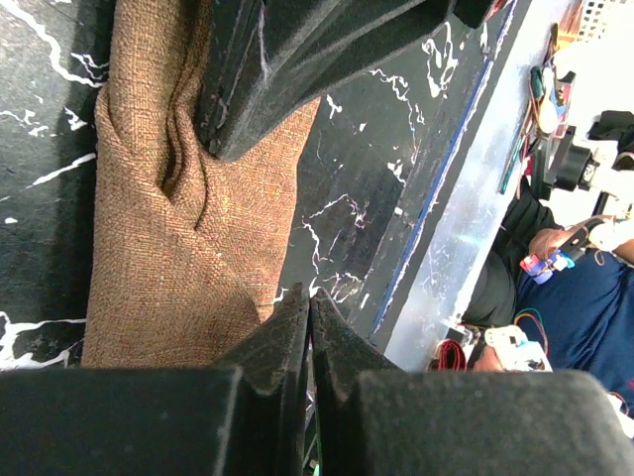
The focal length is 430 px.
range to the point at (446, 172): 15.3 inches
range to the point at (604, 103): 81.1 inches
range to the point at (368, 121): 9.5 inches
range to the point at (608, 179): 40.9 inches
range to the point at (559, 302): 41.4 inches
